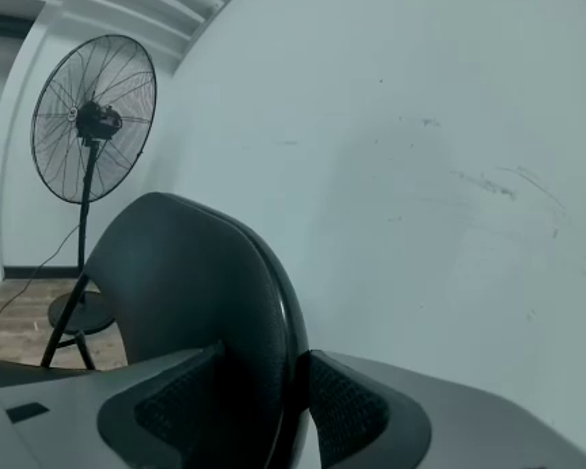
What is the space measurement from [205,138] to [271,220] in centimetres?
48.3

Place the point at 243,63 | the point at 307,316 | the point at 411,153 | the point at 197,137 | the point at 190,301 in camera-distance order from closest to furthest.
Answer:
the point at 190,301
the point at 411,153
the point at 307,316
the point at 243,63
the point at 197,137

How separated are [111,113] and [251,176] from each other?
31.11 inches

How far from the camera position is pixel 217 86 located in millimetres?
701

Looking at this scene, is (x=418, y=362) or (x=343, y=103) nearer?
(x=418, y=362)

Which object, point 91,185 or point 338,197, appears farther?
point 91,185

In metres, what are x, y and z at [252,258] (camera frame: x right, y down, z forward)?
(-0.021, 0.013, 0.107)

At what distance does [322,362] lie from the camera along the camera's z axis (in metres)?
0.078

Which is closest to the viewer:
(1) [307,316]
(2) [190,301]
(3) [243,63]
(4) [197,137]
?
(2) [190,301]

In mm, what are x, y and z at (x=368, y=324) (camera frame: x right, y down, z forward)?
(127, 146, 316)

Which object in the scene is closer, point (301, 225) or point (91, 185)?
point (301, 225)

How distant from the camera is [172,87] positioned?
3.537 feet

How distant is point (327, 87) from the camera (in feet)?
1.360

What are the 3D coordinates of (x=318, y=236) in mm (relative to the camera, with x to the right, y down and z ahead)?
(47, 4, 390)

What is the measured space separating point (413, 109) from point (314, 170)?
0.702ft

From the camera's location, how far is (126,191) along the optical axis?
110.3 cm

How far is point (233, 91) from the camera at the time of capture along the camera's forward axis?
2.051 ft

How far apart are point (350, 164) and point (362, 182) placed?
0.141 ft

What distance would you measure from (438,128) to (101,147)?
1194 mm

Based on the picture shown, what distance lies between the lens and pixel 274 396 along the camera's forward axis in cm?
7.9

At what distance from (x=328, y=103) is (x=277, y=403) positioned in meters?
0.497

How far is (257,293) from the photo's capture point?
0.100m

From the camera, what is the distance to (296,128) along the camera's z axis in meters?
0.451
